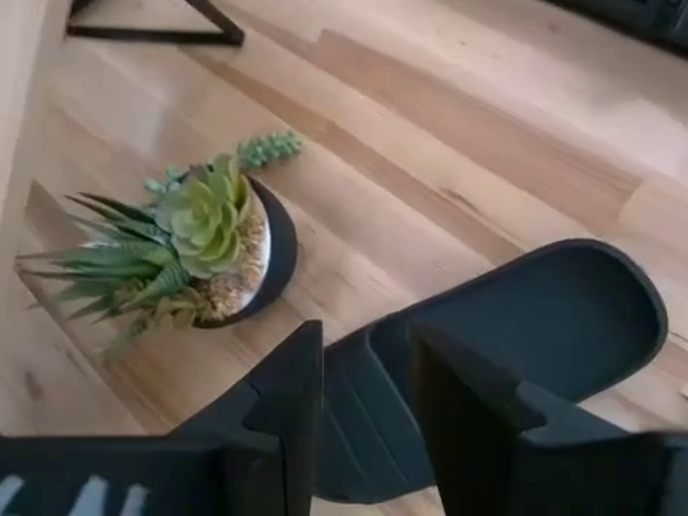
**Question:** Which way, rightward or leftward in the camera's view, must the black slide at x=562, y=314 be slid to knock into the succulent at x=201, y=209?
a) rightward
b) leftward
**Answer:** b)

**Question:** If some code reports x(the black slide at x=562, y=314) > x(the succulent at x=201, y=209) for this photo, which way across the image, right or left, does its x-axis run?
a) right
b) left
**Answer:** a)

